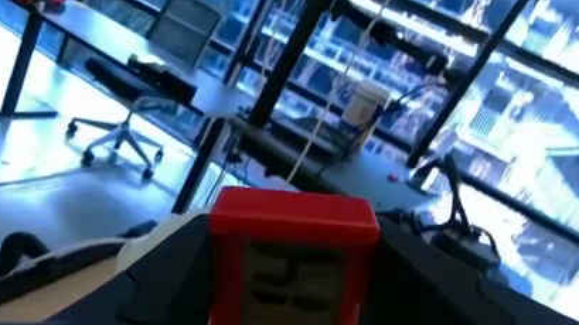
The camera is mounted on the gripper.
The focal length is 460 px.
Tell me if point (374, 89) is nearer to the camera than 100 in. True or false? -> true
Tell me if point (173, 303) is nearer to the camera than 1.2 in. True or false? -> false
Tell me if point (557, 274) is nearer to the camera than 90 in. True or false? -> false
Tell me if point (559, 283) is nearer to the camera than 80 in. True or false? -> false
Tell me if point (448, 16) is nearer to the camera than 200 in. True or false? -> true
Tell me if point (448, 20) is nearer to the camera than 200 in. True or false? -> true
